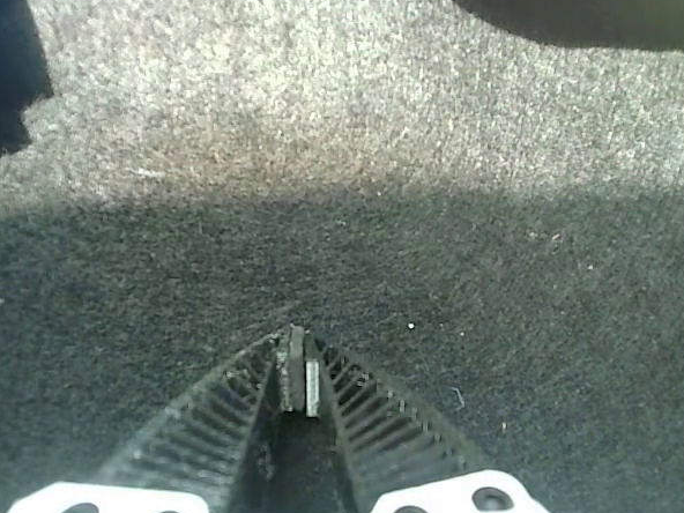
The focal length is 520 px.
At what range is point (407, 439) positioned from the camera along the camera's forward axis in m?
0.091

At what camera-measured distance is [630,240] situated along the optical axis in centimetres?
13.8

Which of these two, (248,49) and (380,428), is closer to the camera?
(380,428)

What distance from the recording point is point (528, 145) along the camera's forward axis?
13.4cm

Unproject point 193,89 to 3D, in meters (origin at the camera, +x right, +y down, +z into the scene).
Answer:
(-0.036, -0.040, 0.126)

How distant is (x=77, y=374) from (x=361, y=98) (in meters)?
0.096

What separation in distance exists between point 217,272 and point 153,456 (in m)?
0.051

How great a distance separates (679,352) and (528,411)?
0.140 feet

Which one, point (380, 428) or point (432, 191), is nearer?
point (380, 428)

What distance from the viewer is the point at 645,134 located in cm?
13.8

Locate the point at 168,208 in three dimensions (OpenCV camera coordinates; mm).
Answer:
(-42, -12, 126)

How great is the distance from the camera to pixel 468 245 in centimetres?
13.4

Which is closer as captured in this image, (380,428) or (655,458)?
(380,428)

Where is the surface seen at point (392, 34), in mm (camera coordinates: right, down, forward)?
(12, -55, 130)

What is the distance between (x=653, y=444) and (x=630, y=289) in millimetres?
41

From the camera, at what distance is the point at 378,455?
3.46 inches

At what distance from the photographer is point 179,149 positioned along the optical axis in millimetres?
126

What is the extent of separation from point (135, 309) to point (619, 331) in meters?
0.122

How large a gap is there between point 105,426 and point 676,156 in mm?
159

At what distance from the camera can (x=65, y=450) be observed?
12.4 cm

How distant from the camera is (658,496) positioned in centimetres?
13.9
